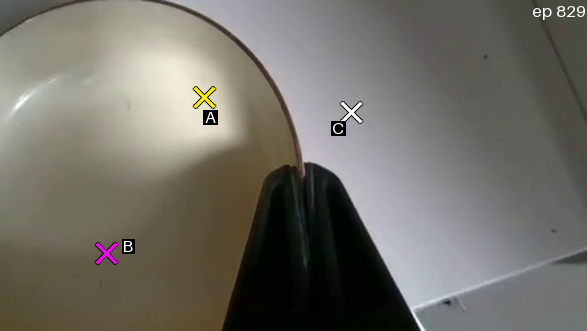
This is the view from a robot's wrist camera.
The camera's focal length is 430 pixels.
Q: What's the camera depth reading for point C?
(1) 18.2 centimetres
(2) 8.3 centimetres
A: (1)
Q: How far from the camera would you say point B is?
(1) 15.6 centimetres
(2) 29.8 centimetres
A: (1)
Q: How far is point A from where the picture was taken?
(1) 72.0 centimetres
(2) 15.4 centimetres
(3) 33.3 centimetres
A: (2)
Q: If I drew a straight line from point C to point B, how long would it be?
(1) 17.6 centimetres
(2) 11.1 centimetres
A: (2)
